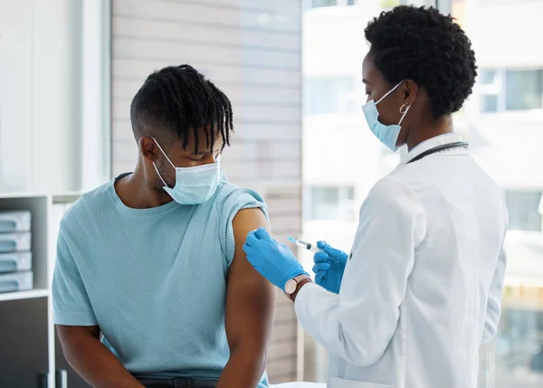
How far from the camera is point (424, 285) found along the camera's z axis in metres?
1.18

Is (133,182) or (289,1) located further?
(289,1)

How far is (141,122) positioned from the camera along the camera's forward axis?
1.52m

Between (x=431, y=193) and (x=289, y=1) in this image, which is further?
(x=289, y=1)

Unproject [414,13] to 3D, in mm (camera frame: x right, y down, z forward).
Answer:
(258, -328, 1269)

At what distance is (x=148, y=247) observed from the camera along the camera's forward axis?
4.89 ft

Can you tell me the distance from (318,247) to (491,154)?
1409 mm

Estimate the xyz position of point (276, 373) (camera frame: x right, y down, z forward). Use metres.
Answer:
(0.02, 0.87, 3.39)

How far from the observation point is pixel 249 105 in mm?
3232

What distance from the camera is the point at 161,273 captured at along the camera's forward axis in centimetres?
148

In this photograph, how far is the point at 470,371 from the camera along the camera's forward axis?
1.25 meters

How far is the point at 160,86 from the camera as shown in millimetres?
1473

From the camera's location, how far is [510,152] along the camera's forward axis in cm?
274

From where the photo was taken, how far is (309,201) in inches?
130

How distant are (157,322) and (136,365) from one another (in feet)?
0.35

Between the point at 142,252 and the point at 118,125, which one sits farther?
the point at 118,125

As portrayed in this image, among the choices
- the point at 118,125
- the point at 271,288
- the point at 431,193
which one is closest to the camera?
the point at 431,193

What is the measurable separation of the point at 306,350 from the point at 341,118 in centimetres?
114

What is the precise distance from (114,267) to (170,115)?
0.35 meters

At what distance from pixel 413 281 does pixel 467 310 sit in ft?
0.39

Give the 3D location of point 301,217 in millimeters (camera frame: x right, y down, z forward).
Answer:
(143, 111, 3301)

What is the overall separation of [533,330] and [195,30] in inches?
75.7

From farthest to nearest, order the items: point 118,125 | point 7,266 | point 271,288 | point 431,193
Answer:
point 118,125
point 7,266
point 271,288
point 431,193
